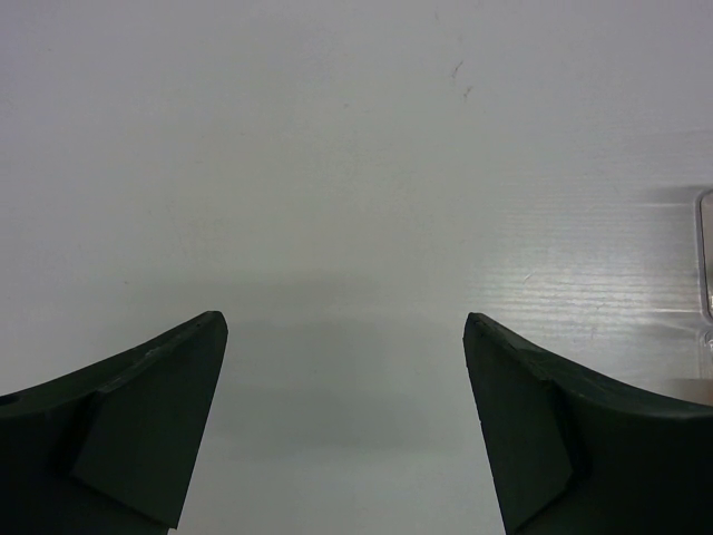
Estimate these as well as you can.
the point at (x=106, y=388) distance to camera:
8.3 centimetres
